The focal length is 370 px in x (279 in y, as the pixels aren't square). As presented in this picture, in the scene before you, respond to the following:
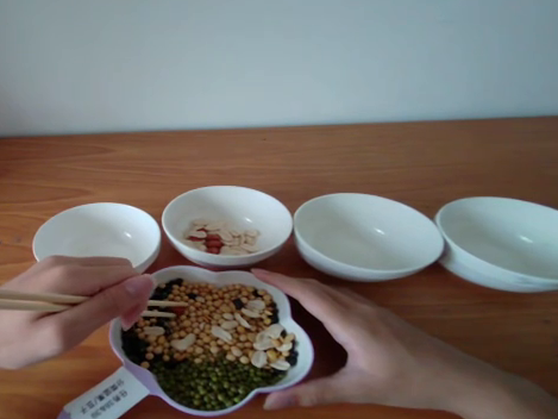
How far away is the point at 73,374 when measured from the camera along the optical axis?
253 mm

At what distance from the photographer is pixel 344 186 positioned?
50.5cm

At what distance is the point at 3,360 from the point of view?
0.505ft

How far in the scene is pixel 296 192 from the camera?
1.566 ft

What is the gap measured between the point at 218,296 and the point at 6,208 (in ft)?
0.97

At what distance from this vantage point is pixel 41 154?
1.541ft

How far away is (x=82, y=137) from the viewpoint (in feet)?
1.74

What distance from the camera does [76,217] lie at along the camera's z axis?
308 millimetres

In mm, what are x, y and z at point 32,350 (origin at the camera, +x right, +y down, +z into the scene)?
(-120, 96, 154)

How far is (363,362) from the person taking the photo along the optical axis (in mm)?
275

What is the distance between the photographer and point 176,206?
0.36m

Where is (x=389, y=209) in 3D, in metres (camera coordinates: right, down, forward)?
(0.092, 0.000, 0.396)

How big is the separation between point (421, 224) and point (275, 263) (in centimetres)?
12.9

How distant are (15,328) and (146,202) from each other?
0.29 meters

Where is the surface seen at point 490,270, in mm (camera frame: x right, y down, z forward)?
(153, 65, 361)
